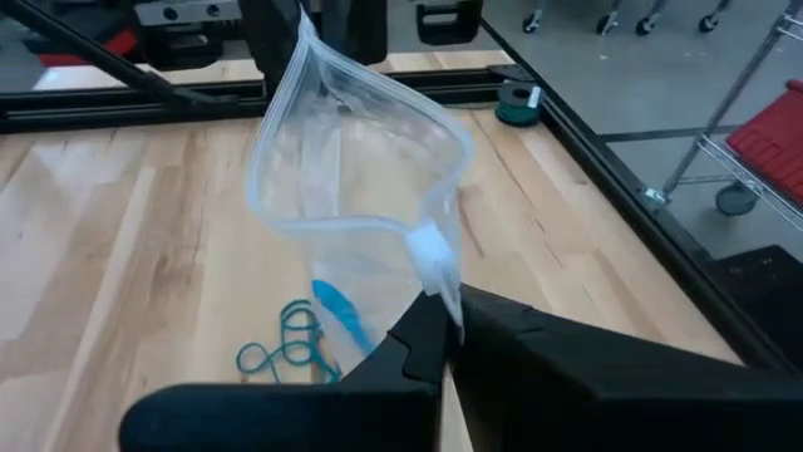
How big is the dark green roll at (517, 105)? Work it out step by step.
Real span ≈ 6.5 cm
Opposite edges: (516, 126), (519, 83)
Span in the image = √((519 − 516)² + (126 − 83)²) = 43 px
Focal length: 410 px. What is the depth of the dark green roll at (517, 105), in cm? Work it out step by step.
Distance from the camera = focal length × real span / span in the image = 410 × 6.5 / 43 = 62.0 cm
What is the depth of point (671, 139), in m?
1.905
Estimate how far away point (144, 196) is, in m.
0.442
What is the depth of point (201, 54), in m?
0.216
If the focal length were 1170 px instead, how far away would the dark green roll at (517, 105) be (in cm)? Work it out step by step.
Distance from the camera = focal length × real span / span in the image = 1170 × 6.5 / 43 = 176.9 cm
